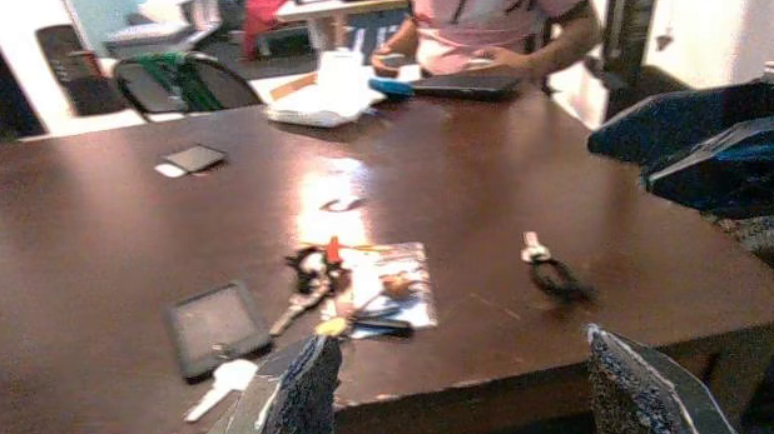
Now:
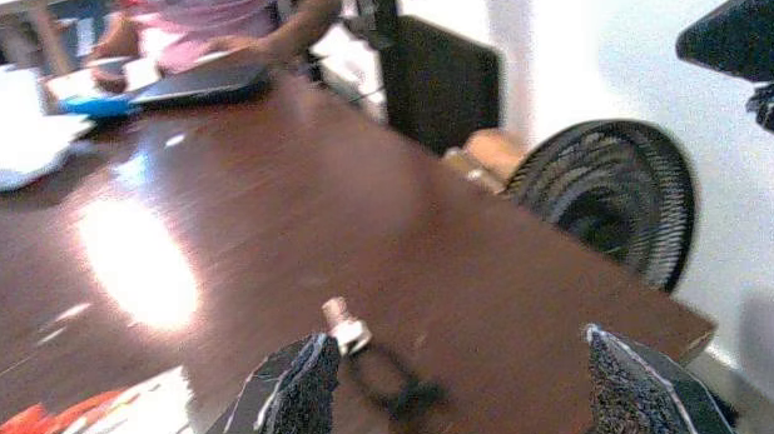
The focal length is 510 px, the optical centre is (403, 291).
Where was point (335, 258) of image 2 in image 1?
[538, 210]
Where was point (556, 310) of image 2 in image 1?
[698, 276]
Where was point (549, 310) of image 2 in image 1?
[691, 274]
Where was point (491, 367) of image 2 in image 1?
[633, 293]
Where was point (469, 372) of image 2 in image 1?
[615, 292]
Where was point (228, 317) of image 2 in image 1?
[456, 225]
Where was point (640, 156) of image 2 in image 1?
out of view
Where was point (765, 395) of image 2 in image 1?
out of view
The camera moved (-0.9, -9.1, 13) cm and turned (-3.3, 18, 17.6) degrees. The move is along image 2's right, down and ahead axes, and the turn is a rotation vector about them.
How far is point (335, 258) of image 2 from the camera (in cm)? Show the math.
In image 1: (538, 210)
Lens distortion: small
Without the rotation = (538, 210) rotated by (3.3, -18, -17.6) degrees = (343, 170)
Shift in y = 170 − 258 = -88 px
Pixels from centre = 170 − 291 = -121 px
Depth = (focal length × move down − pixels from centre × move ahead) ÷ shift = (510 × (-9.1) − (-121) × 13) ÷ (-88) = (-4641 − (-1573)) ÷ (-88) = -3068 ÷ (-88) = 34.9 cm
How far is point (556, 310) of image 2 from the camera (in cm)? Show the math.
In image 1: (698, 276)
Lens distortion: small
Without the rotation = (698, 276) rotated by (3.3, -18, -17.6) degrees = (495, 194)
Shift in y = 194 − 310 = -116 px
Pixels from centre = 194 − 291 = -97 px
Depth = (focal length × move down − pixels from centre × move ahead) ÷ shift = (510 × (-9.1) − (-97) × 13) ÷ (-116) = (-4641 − (-1261)) ÷ (-116) = -3380 ÷ (-116) = 29.1 cm
